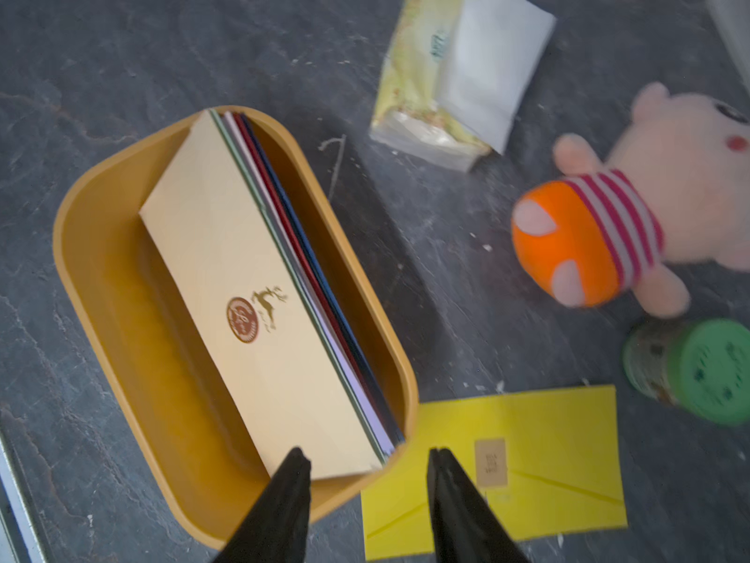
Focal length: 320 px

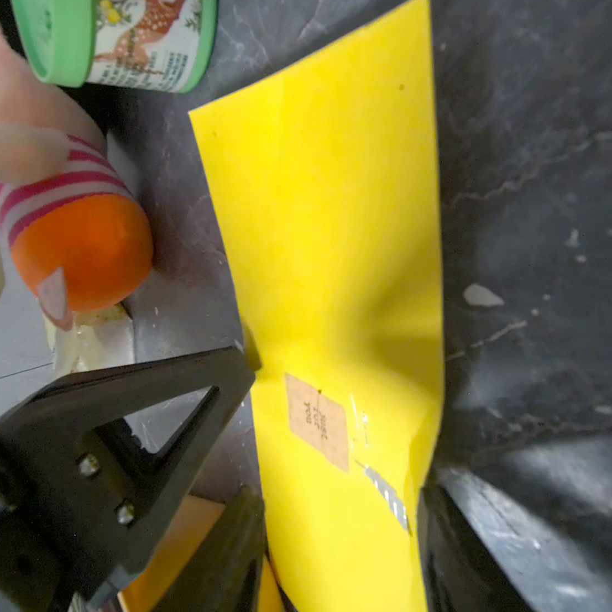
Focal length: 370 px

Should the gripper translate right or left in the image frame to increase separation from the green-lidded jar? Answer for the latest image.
right
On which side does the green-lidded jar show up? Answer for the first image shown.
right
